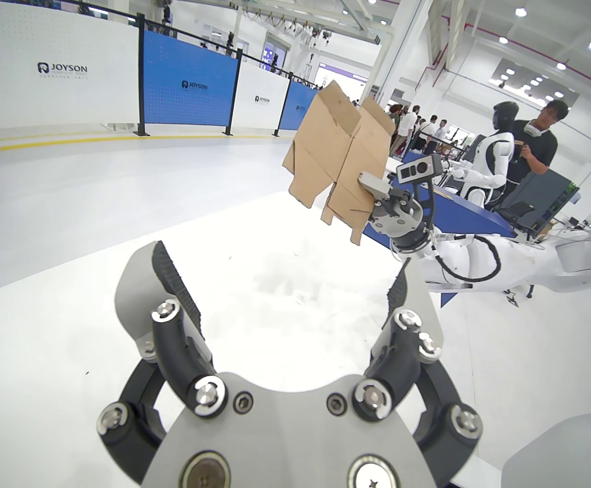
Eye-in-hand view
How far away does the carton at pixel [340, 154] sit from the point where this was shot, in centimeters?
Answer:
Roughly 28.6 centimeters.
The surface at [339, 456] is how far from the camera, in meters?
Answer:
Somewhere near 0.047 meters.
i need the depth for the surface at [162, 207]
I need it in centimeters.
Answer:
Close to 162.8 centimeters.
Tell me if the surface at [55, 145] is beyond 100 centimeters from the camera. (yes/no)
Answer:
yes
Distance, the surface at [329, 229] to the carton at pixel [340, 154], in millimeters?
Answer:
roughly 405 millimeters
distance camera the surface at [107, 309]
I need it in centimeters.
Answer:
30.1 centimeters from the camera.
